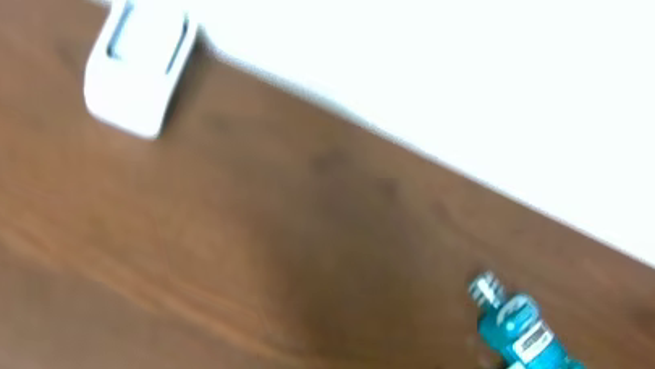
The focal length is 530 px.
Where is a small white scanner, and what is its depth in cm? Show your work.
Pixel: (147, 36)
Endpoints: (94, 48), (178, 80)
Apparent span = sqrt((178 - 94)**2 + (80 - 48)**2) = 90 px
True span ~ 9.3 cm
Distance = focal length * true span / apparent span = 530 * 9.3 / 90 = 54.8 cm
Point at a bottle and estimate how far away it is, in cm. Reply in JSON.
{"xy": [513, 329], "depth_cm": 58.8}
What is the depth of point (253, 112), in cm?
65.1
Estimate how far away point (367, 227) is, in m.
0.63
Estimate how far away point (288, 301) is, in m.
0.57
